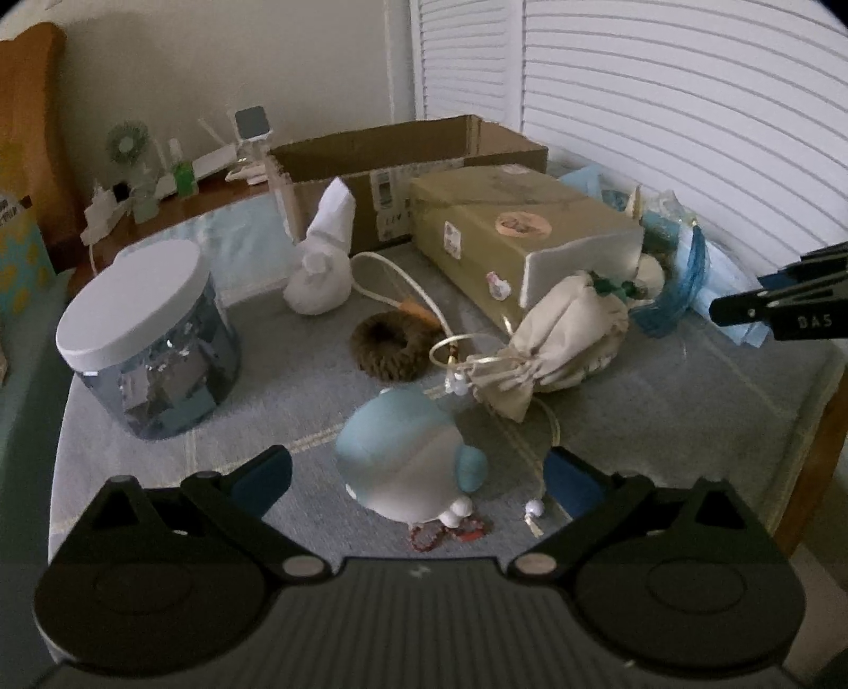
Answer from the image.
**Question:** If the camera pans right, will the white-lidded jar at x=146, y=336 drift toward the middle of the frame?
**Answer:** No

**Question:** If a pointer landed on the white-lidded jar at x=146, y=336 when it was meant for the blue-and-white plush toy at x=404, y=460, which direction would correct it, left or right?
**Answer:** Right

